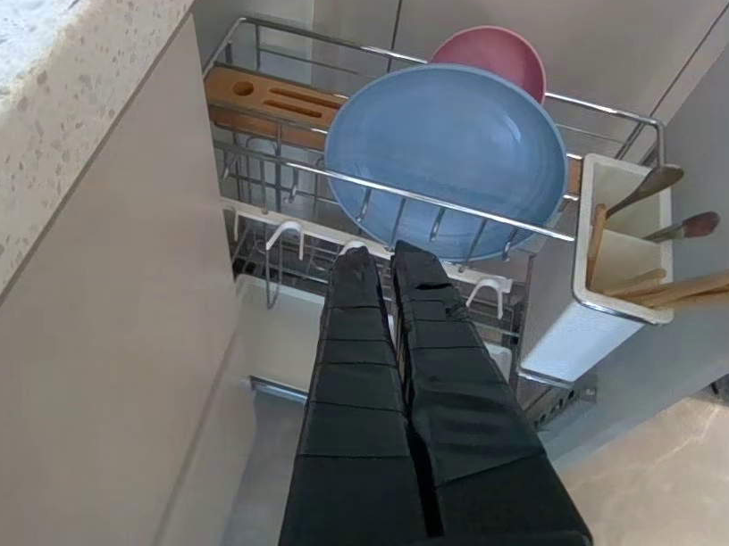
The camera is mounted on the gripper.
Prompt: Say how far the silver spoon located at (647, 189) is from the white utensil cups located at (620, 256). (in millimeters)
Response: around 70 mm

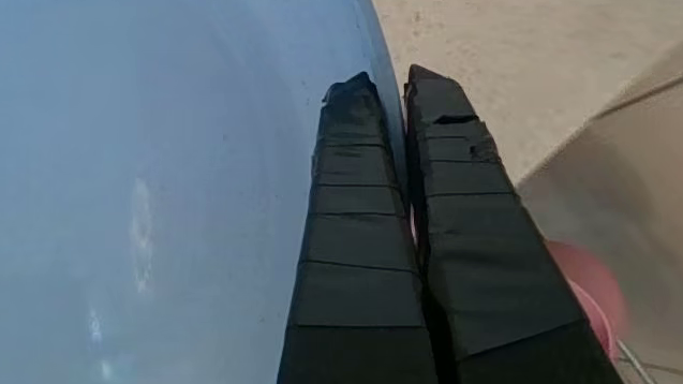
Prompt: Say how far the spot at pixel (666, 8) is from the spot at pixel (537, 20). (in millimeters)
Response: around 71 mm

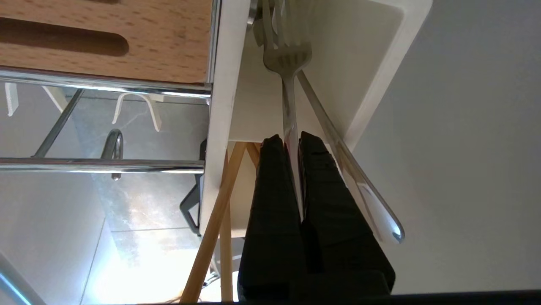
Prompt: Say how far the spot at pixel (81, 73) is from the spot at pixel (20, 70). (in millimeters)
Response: around 21 mm

